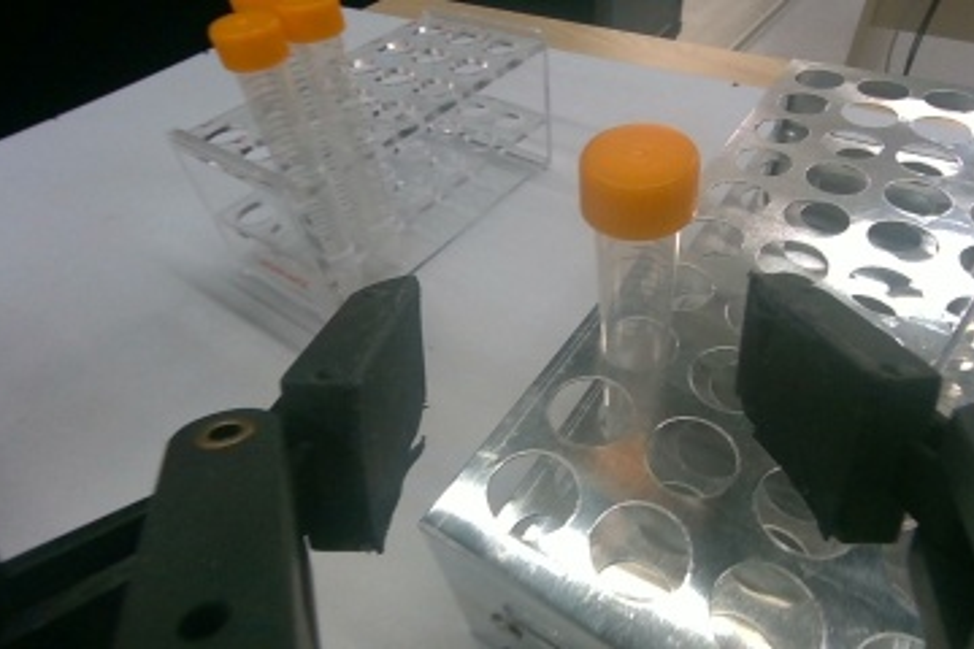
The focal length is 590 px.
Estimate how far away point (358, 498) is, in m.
0.078
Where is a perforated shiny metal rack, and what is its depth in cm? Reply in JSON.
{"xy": [618, 525], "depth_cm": 11.3}
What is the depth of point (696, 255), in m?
0.165
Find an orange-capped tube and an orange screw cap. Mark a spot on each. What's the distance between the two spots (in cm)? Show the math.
Orange-capped tube: at (642, 155), depth: about 10.1 cm
Orange screw cap: at (247, 39), depth: about 17.3 cm
Offset in the image plane: about 11.9 cm
Depth offset = 17.3 - 10.1 = 7.2 cm
Straight-line distance = sqrt(offset in the image plane^2 + depth offset^2) = sqrt(11.9^2 + 7.2^2) = 13.9 cm
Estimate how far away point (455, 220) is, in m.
0.285
